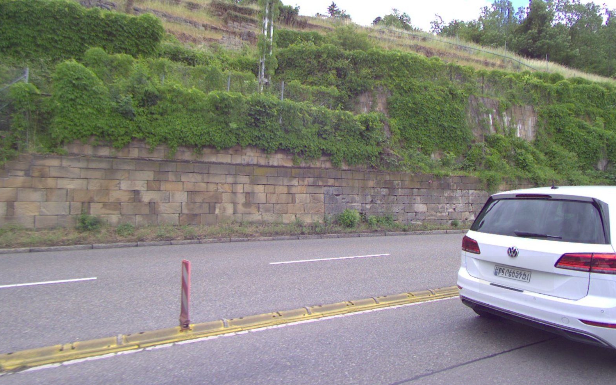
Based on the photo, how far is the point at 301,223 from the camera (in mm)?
11970

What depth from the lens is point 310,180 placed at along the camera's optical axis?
12594mm

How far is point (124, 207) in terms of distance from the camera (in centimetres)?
984

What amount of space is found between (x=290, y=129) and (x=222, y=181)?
291 centimetres

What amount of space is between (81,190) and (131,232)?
5.04 feet

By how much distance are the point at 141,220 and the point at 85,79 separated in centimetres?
369

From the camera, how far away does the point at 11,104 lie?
935cm

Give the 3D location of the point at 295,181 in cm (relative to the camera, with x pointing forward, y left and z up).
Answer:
(1233, 39, 34)

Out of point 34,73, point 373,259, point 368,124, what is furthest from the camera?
point 368,124

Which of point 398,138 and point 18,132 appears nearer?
point 18,132

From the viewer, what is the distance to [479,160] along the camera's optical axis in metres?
17.2

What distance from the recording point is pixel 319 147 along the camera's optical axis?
13.2 m

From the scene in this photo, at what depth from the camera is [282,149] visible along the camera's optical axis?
41.4ft

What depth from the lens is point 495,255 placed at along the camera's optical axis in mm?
3097

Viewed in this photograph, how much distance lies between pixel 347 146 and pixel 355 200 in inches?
74.9

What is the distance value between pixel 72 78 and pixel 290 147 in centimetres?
627

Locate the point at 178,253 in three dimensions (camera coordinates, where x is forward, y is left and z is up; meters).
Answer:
(8.21, 2.76, -1.26)

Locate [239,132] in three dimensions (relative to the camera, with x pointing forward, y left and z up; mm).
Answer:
(11738, 2093, 1779)

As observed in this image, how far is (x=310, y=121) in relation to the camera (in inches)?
519

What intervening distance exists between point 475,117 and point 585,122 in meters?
6.88

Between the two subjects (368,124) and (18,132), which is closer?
(18,132)

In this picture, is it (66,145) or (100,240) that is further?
(66,145)

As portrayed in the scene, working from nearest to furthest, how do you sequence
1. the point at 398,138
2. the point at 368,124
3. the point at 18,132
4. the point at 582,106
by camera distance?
the point at 18,132, the point at 368,124, the point at 398,138, the point at 582,106
